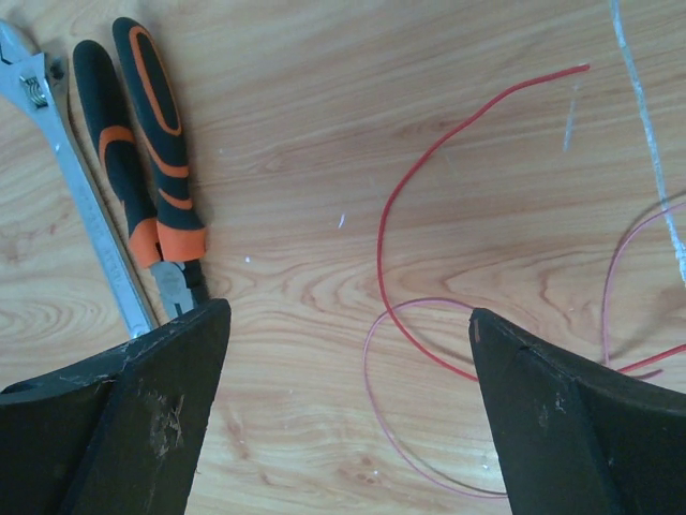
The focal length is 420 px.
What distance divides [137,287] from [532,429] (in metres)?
0.257

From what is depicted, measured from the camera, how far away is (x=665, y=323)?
153 millimetres

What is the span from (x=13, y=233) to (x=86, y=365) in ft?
1.111

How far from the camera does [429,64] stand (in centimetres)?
17.3

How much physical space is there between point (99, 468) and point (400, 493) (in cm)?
18.2

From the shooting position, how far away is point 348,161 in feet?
0.646

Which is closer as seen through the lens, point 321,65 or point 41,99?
point 321,65

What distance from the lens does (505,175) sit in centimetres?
16.8

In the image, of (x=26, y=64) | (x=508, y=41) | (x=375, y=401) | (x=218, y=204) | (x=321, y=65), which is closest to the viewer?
(x=508, y=41)

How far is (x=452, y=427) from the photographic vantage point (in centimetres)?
19.8

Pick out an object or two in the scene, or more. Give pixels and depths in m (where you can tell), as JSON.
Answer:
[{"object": "wires", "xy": [385, 224]}, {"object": "pliers", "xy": [151, 150], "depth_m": 0.221}]

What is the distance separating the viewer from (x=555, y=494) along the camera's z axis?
3.36 inches

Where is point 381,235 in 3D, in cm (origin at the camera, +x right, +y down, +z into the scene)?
(1.5, -1.2, 19.7)

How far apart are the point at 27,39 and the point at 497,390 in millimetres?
358

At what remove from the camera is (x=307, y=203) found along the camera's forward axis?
0.211 m

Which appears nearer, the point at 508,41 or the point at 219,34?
the point at 508,41

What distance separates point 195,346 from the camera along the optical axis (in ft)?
0.389

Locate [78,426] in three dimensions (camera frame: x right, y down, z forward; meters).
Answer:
(-0.045, 0.027, 0.069)
